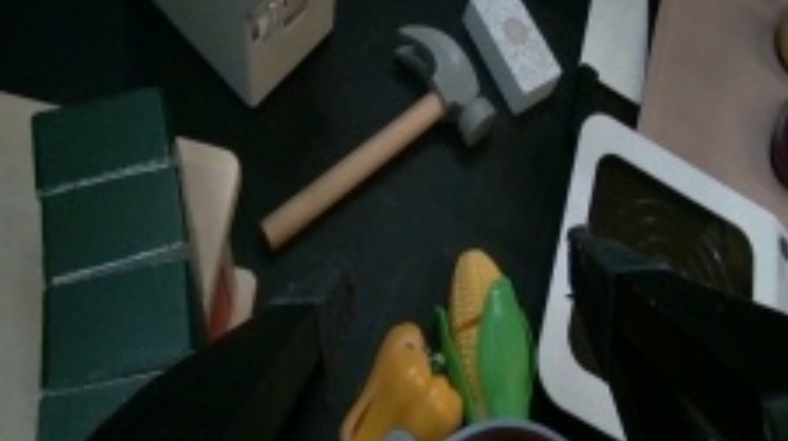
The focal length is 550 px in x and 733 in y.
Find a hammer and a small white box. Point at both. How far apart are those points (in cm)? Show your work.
Hammer: pixel (436, 54), depth ≈ 35.7 cm
Small white box: pixel (499, 26), depth ≈ 38.6 cm
Gap across the image ≈ 4.8 cm
Depth gap = 38.6 − 35.7 = 2.9 cm
Straight-line distance = √(gap across the image² + depth gap²) = √(4.8² + 2.9²) = 5.6 cm
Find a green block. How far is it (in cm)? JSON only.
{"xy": [145, 320], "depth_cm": 14.6}
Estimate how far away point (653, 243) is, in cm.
33.6
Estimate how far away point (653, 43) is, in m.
0.431
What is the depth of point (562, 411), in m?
0.314
